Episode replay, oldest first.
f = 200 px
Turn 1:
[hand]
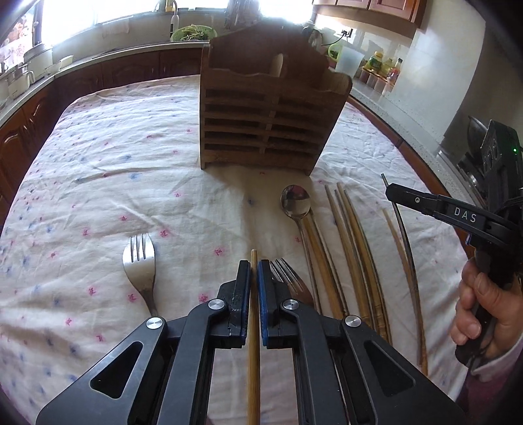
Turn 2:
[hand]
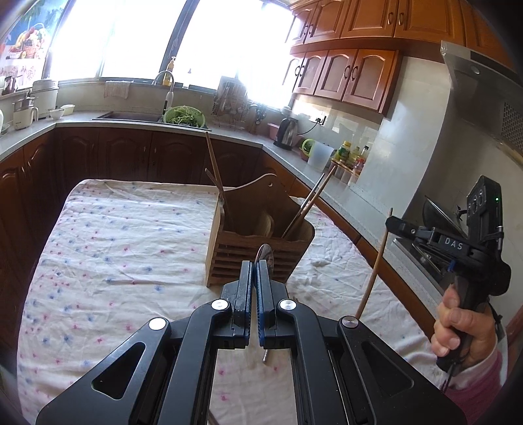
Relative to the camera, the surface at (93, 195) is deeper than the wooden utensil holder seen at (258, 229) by 7.9 cm.
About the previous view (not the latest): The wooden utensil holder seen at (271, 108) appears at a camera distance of 17.6 cm.
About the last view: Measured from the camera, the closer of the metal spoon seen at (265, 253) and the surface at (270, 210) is the metal spoon seen at (265, 253).
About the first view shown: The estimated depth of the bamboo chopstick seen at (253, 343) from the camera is 10.2 cm.
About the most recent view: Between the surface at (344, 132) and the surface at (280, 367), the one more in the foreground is the surface at (280, 367).
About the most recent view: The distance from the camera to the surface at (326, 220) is 66.7 cm.
